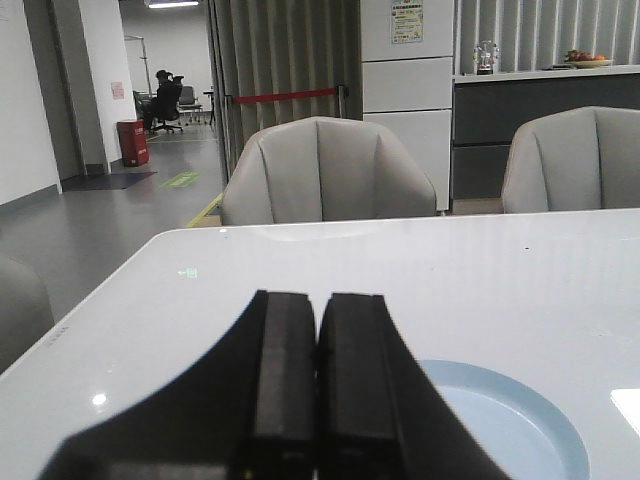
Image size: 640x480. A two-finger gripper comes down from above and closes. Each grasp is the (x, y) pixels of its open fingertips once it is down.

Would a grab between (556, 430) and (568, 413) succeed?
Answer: No

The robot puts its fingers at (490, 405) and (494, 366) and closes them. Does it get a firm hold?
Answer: Yes

